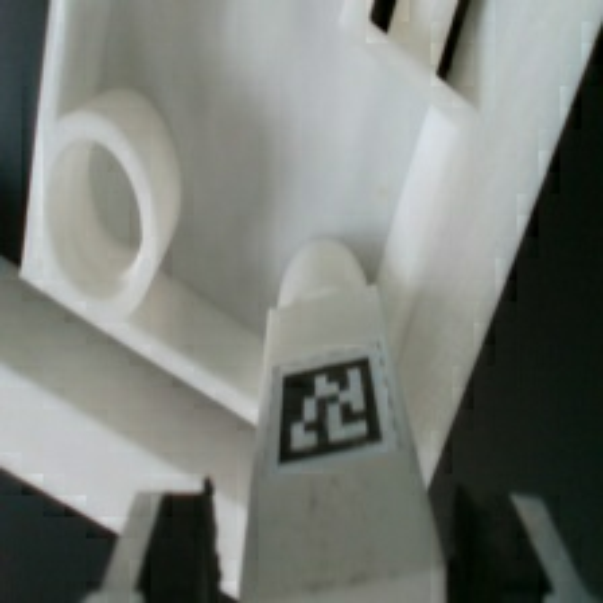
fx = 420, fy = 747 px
Prompt: how far away is the point at <437, 141> from the camera in this shot
(in centimetres) Round it. Number only.
Response: 12

Prompt: If I'm looking through this camera, how far away is the point at <321, 491> in centimetres? Round it. Number only.
Response: 8

Prompt: Now determine: the point at <531, 92> or the point at <343, 100>, which is farther from the camera?
Response: point at <343, 100>

